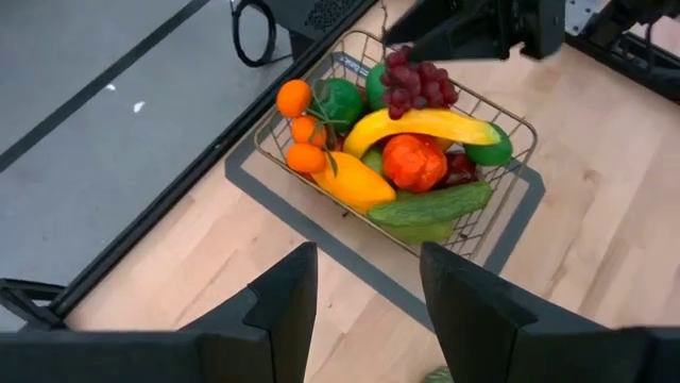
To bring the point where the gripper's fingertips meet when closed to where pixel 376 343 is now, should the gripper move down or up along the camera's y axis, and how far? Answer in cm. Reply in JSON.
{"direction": "down", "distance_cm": 17.3}

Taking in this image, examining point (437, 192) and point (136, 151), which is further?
point (136, 151)

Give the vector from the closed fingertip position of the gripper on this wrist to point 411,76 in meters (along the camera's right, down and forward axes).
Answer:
(0.061, -0.142, 0.245)

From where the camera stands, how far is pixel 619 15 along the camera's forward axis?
1.783 ft

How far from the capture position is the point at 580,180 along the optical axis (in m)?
0.53

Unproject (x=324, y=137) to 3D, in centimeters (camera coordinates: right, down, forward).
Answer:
(-2.1, -6.7, 40.5)

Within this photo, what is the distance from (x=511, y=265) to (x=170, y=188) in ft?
1.62

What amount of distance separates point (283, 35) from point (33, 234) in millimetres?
1332

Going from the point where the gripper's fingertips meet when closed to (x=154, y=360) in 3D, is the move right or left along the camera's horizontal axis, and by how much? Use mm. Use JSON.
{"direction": "left", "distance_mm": 30}

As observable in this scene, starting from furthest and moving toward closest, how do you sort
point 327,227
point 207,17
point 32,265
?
point 207,17, point 32,265, point 327,227

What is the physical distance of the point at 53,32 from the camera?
1.62 meters

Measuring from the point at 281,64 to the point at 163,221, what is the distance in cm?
128.4

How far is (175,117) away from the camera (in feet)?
4.90

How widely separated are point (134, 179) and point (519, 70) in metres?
1.42

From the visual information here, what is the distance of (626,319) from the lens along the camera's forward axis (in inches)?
18.18

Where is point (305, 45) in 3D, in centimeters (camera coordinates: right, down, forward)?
(-10.6, -42.3, 97.1)

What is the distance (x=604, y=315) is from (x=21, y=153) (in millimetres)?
1974

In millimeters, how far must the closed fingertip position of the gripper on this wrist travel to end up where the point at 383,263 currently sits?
379

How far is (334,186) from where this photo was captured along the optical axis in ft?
1.32

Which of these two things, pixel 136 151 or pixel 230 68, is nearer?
pixel 136 151

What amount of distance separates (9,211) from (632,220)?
1.94 meters

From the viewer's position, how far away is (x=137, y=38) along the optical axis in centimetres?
162.0

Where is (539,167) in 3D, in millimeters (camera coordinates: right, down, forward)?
(307, -42, 533)

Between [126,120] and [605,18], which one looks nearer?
[605,18]

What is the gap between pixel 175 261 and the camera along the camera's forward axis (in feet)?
1.54

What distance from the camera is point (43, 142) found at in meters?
1.44

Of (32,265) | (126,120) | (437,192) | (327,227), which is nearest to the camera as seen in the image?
(437,192)
